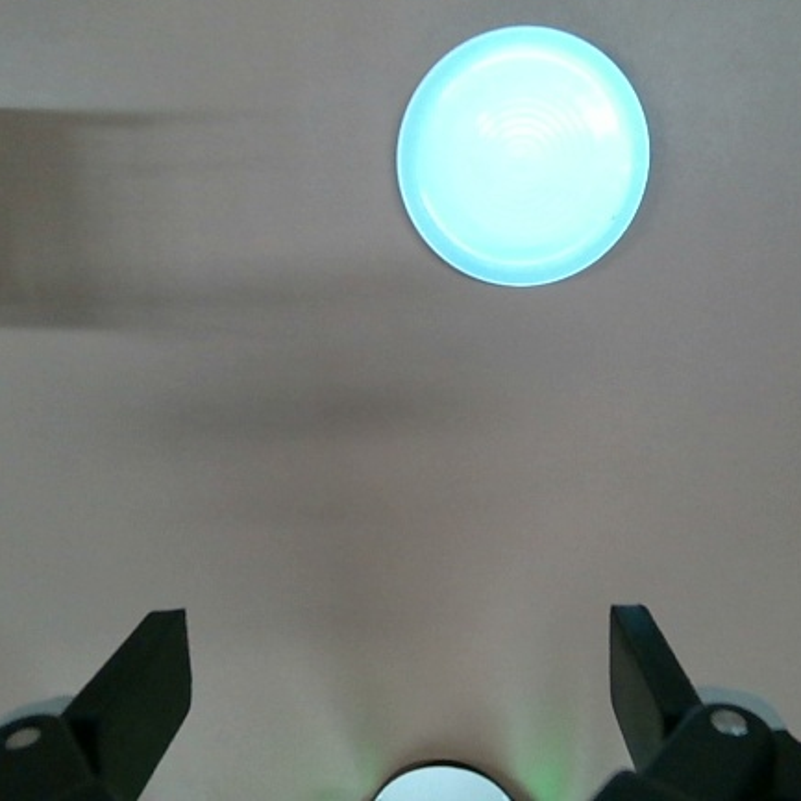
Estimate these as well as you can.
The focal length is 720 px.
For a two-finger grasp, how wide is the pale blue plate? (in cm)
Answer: 18.9 cm
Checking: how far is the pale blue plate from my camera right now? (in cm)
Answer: 53.7 cm
